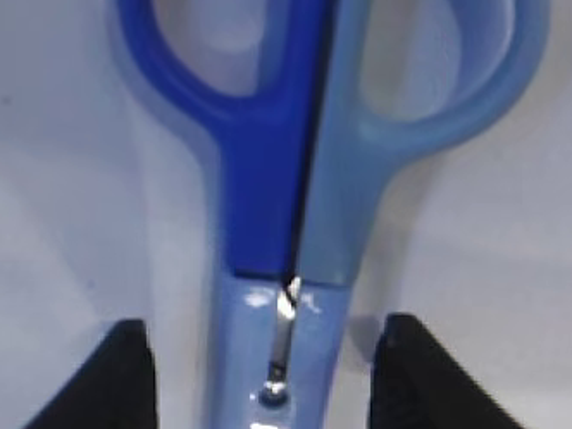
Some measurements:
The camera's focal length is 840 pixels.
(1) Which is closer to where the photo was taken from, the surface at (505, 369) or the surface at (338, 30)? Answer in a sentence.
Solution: Comparing the surface at (505, 369) with the surface at (338, 30), the nearer to the camera is the surface at (338, 30).
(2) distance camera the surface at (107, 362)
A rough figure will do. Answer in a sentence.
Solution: Seen from the camera, the surface at (107, 362) lies at a depth of 101 mm.
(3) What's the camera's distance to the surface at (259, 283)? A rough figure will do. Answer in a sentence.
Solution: The depth of the surface at (259, 283) is 118 mm.
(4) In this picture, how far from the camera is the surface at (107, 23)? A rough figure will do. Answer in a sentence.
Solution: The surface at (107, 23) appears at a camera distance of 110 mm.
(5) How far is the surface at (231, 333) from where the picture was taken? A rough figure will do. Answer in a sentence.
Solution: The distance from the camera to the surface at (231, 333) is 122 mm.
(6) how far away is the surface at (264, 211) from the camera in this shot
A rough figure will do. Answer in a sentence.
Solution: In camera coordinates, the surface at (264, 211) has a depth of 114 mm.
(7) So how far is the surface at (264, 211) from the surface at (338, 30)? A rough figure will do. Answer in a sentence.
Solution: The segment joining the surface at (264, 211) and the surface at (338, 30) has a length of 26 mm.
